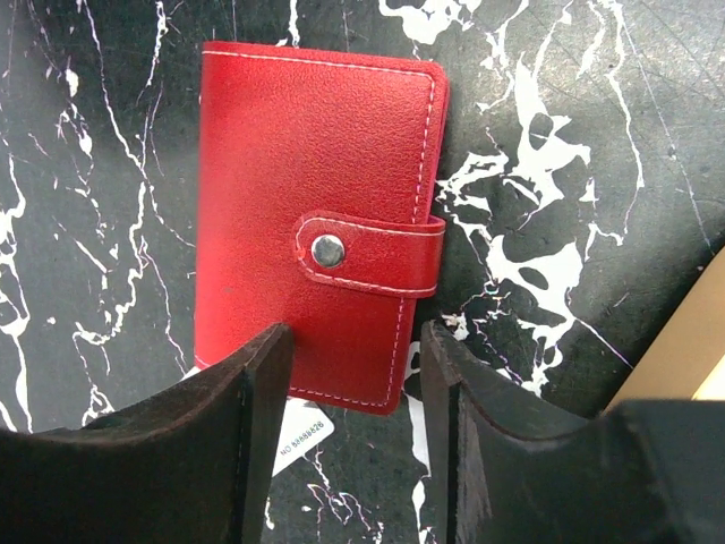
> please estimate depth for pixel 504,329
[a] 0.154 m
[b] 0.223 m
[a] 0.154 m
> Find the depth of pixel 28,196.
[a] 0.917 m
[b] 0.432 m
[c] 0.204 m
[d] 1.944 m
[c] 0.204 m
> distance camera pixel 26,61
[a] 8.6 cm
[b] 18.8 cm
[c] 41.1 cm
[b] 18.8 cm
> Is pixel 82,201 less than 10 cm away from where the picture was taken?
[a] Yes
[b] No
[b] No
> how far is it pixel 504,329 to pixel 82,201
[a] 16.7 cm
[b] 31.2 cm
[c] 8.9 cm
[a] 16.7 cm
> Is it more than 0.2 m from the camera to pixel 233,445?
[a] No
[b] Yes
[a] No
